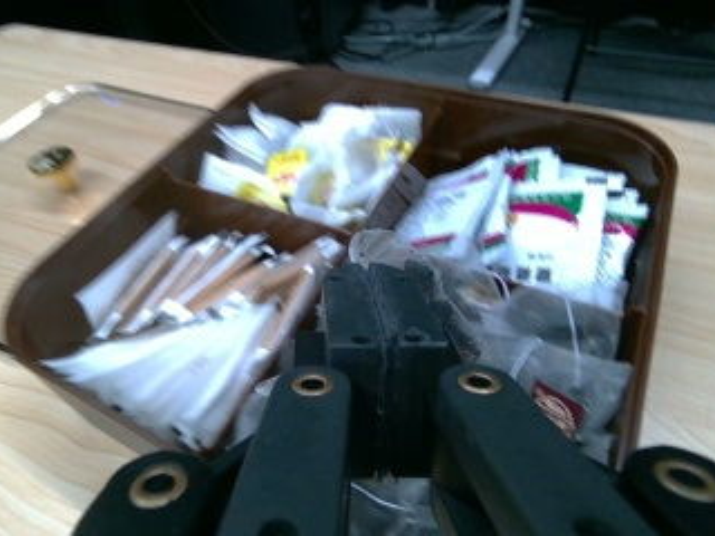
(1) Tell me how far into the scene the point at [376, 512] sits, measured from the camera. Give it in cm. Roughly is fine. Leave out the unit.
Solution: 15
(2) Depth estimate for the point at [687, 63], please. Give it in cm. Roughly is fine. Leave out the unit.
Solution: 162
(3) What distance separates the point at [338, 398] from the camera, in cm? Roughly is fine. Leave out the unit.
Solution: 7
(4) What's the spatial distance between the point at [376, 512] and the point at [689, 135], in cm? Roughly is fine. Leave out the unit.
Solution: 36
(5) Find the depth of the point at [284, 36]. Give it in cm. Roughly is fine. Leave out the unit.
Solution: 160
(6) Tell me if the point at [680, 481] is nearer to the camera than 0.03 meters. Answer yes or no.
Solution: no
